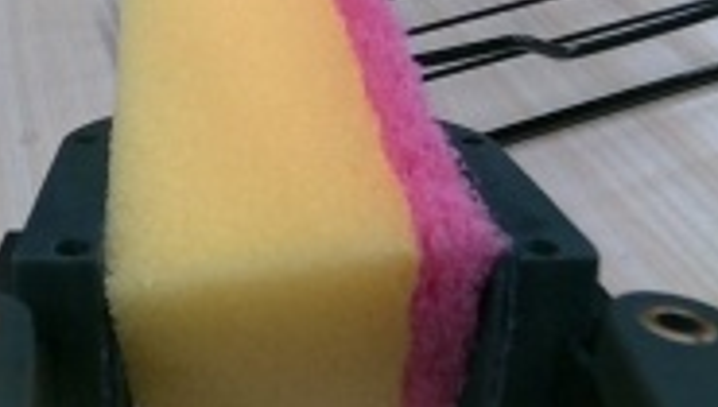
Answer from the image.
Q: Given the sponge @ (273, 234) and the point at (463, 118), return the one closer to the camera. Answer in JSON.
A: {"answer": "sponge @ (273, 234)"}
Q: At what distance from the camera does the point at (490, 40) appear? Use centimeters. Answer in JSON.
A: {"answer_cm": 26.3}
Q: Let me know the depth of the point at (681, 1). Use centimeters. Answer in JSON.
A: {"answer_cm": 29.3}
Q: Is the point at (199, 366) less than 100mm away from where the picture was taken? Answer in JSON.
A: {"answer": true}
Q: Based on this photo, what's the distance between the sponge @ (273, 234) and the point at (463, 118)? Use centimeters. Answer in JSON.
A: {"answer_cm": 19.3}
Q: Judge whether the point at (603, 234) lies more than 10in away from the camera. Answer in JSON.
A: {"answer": false}
